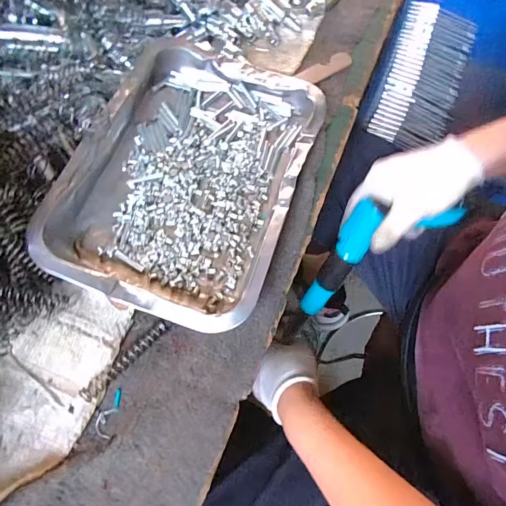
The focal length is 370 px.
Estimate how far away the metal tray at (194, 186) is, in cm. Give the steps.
Edge pixels: (222, 55), (128, 305)
Physical size: about 23.6 cm
Size in pixels = sqrt((222 - 128)^2 + (305 - 55)^2) = 267 px
Distance = focal length * physical size / size in pixels = 370 * 23.6 / 267 = 32.7 cm
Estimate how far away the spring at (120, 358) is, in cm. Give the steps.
Edge pixels: (162, 319), (86, 400)
Physical size: about 8.4 cm
Size in pixels = sqrt((162 - 86)^2 + (400 - 319)^2) = 111 px
Distance = focal length * physical size / size in pixels = 370 * 8.4 / 111 = 28.0 cm
